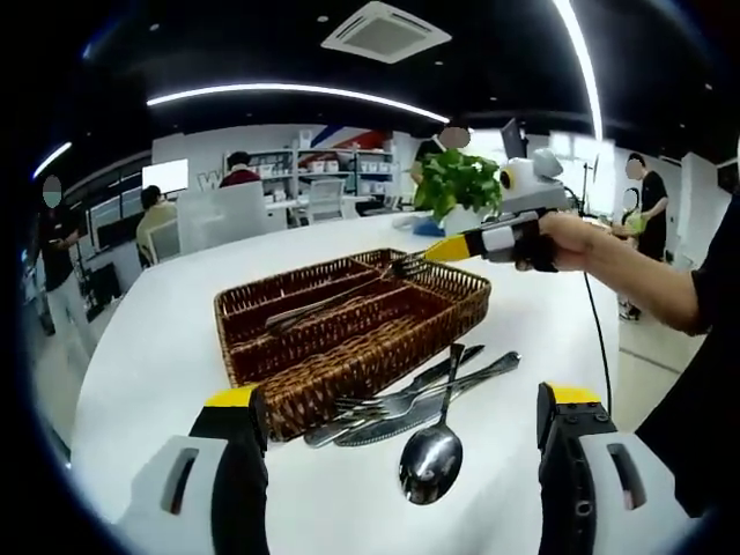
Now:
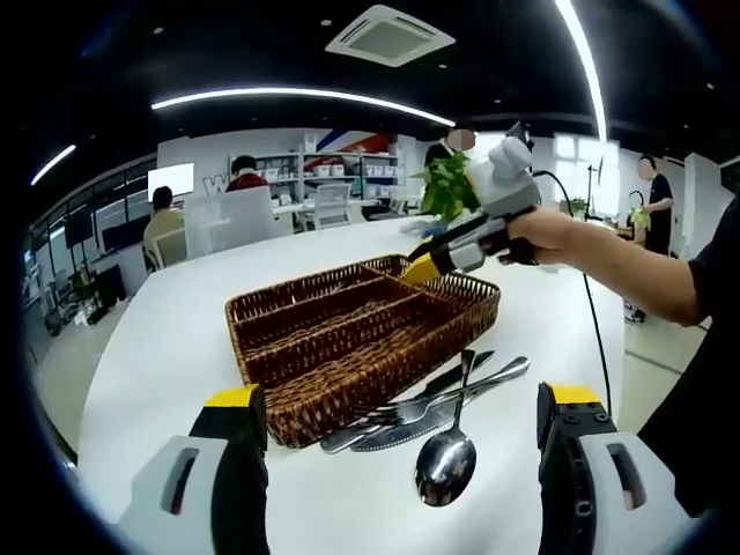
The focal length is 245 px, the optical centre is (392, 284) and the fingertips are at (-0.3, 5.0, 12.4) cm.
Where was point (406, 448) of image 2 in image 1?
[391, 443]
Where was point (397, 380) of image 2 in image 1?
[382, 374]
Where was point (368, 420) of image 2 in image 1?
[353, 414]
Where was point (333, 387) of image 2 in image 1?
[315, 380]
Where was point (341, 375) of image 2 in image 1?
[327, 368]
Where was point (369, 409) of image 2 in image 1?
[355, 403]
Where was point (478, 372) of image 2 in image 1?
[466, 367]
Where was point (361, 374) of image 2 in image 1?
[344, 366]
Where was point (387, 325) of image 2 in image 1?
[375, 318]
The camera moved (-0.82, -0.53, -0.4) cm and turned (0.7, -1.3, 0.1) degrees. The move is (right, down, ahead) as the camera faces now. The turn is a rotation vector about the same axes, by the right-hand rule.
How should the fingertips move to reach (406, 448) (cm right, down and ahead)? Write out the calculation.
Match in image 1: (391, 443)
Lens distortion: too large to triangulate
Depth by eye ≈ 17.3 cm
Right of the camera ≈ 1.2 cm
Down from the camera ≈ 13.8 cm
Offset = (right, down, depth) − fingertips = (1.2, 13.8, 17.3) − (-0.3, 5.0, 12.4) = (1.5, 8.8, 4.9) cm
Would the fingertips close on that exact spot? no
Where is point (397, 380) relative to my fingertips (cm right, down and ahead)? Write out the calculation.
Match in image 1: (382, 374)
Lens distortion: small
Without the rotation = (382, 374) rotated by (-0.7, 1.3, -0.1) degrees = (388, 377)
Parallax in x = 388 − 397 = -9 px, too small to triangulate
Depth by eye ≈ 21.9 cm
Right of the camera ≈ 0.5 cm
Down from the camera ≈ 9.2 cm
Offset = (right, down, depth) − fingertips = (0.5, 9.2, 21.9) − (-0.3, 5.0, 12.4) = (0.8, 4.2, 9.5) cm
Would the fingertips close on that exact spot? no
